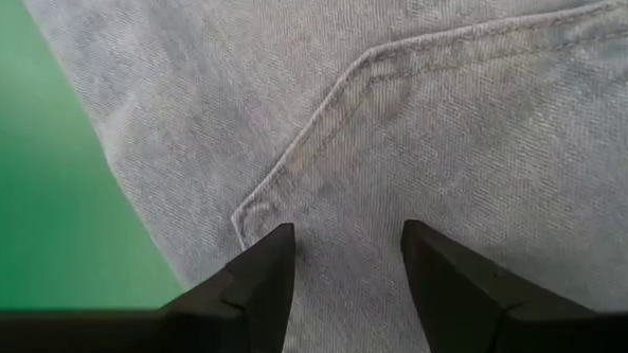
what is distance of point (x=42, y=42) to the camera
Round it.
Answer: 15cm.
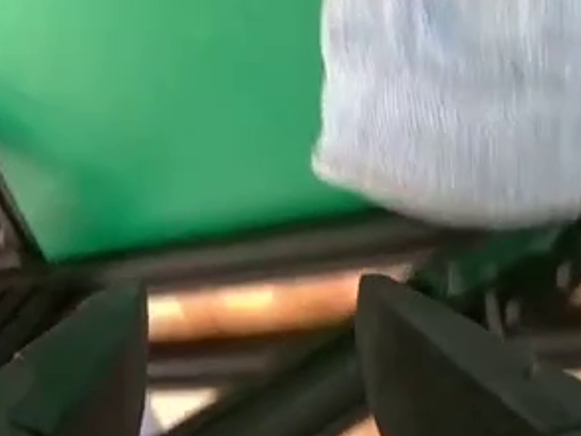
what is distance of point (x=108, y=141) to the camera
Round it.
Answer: 26cm.
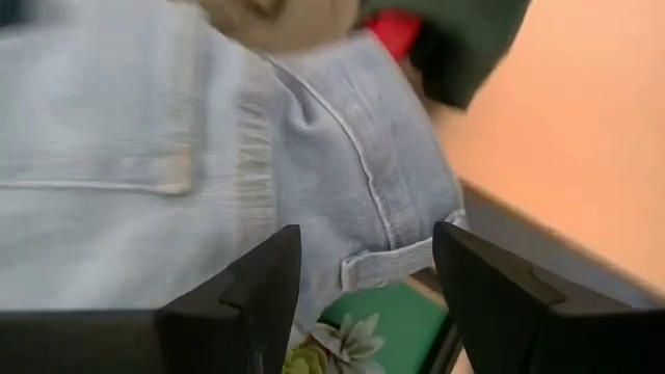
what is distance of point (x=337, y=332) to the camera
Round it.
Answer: 32cm.
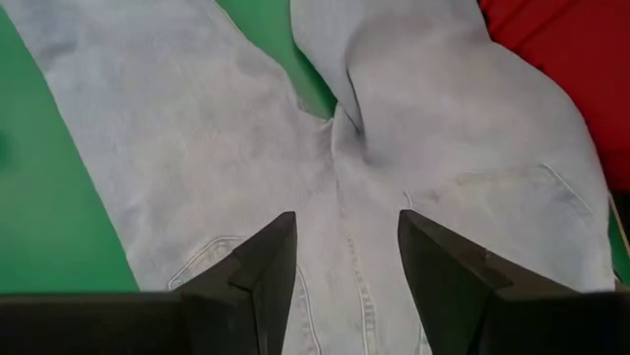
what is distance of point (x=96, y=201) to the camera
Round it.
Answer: 36cm.
